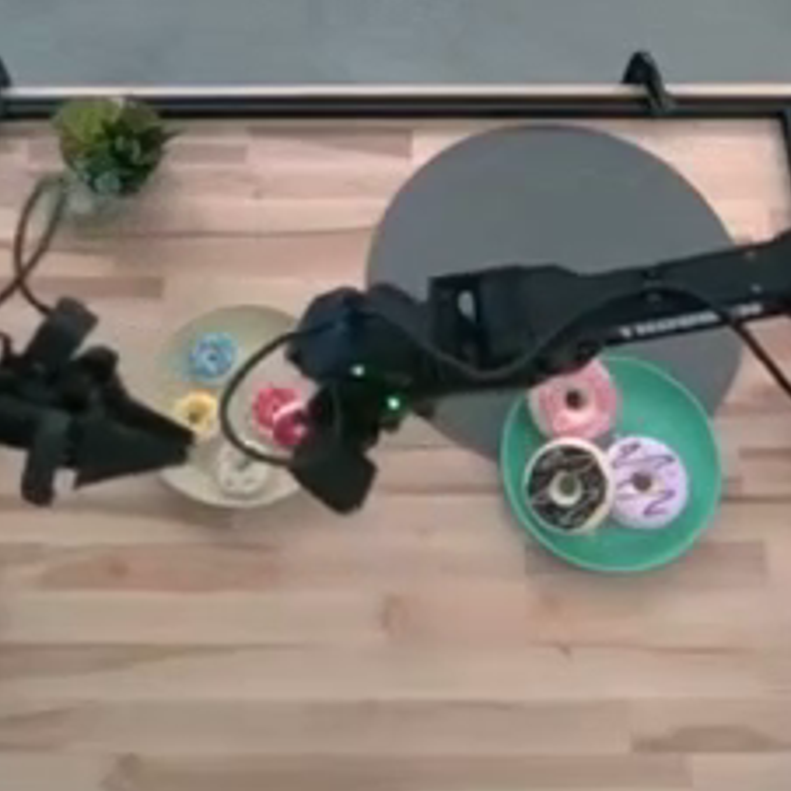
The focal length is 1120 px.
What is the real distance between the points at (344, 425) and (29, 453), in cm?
24.5
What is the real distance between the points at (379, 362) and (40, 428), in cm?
22.1
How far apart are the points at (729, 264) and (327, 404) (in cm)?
32.6
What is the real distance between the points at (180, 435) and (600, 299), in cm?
32.1
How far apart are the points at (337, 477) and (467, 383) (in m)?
0.139
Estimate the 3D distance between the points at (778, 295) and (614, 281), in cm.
10.0
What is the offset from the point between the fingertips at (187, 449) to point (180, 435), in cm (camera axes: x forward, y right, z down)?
1.2, -0.7, -0.8
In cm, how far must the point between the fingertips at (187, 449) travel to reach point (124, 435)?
5.4
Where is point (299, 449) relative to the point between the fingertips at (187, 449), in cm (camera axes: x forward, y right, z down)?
1.1, 8.0, 0.2
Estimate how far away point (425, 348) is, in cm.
74.9
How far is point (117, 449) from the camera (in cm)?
77.8
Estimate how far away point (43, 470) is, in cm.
71.0
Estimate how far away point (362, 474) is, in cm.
82.1
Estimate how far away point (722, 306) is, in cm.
67.9
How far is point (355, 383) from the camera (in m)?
0.818
